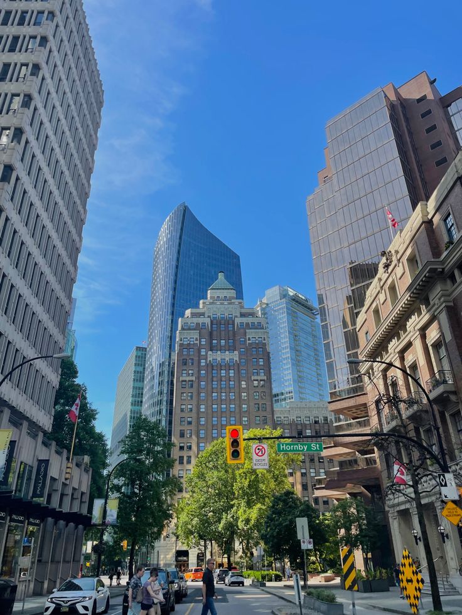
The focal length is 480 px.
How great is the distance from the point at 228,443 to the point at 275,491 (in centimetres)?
4489

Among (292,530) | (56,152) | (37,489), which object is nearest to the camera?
(37,489)

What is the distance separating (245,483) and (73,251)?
35.5m

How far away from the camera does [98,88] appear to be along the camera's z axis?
69.6 metres

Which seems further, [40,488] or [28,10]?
[28,10]

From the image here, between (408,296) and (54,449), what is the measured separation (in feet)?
99.2

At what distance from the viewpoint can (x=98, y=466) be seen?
2365 inches

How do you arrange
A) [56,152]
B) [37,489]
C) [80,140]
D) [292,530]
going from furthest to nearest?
[80,140] > [56,152] > [292,530] > [37,489]

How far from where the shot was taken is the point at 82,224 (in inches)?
2415

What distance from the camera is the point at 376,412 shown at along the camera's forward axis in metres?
43.3

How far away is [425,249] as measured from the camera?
107 ft

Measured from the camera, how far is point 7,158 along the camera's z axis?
129 ft

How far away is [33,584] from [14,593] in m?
22.4

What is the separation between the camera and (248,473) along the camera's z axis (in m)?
61.1

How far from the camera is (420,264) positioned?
33.4m

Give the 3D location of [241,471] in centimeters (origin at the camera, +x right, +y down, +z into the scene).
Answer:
(140, 2088, 6106)

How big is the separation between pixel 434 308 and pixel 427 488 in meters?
11.8

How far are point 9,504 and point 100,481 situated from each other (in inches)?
1324

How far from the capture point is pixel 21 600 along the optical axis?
1158 inches

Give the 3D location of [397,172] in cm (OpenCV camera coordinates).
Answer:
(2705, -2199, 7806)

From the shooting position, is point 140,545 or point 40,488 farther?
point 140,545

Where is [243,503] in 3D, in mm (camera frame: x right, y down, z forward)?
(1484, 23824, 58094)

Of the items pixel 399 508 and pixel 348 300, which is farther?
pixel 348 300
